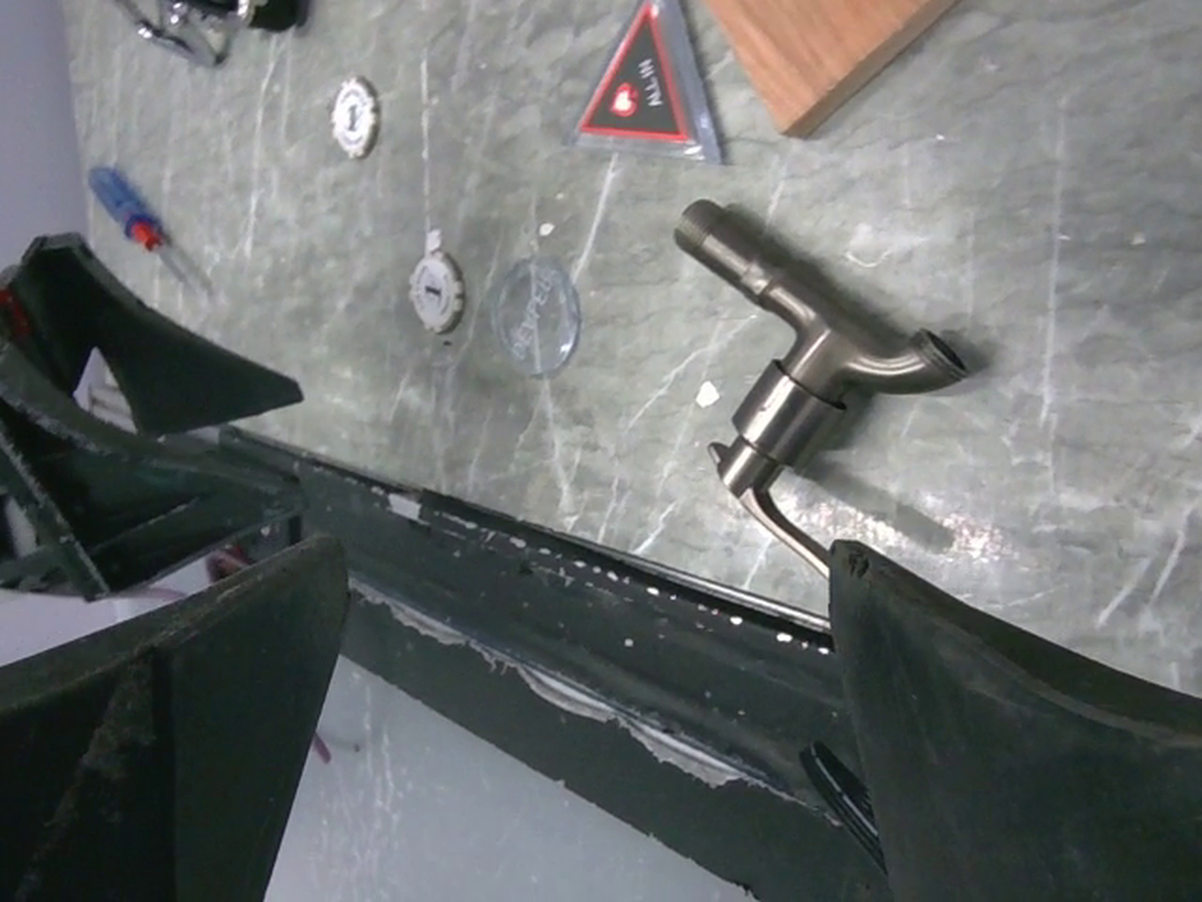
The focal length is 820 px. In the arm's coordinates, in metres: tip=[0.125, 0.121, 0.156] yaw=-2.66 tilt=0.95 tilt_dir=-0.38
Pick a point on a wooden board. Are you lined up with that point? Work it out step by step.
Wooden board: at (814, 46)
Spot straight below the gripper: (918, 436)
Gap right in the picture ≈ -0.034 m
Gap up in the picture ≈ 0.118 m
Picture right, in the arm's axes = (cos(yaw), sin(yaw)) = (cos(-2.66), sin(-2.66)) = (-0.886, -0.463)
Picture up, in the arm's axes = (-sin(yaw), cos(yaw)) = (0.463, -0.886)
Move = gap right × picture right + gap up × picture up = -0.034 × (-0.886, -0.463) + 0.118 × (0.463, -0.886) = (0.085, -0.089) m
Target = tip + move = (0.125, 0.121) + (0.085, -0.089) = (0.210, 0.032) m
Length of the move = √(0.085² + (-0.089)²) = 0.123 m
Lined up (within 0.02 m)? 0.123 ≥ 0.02, so no
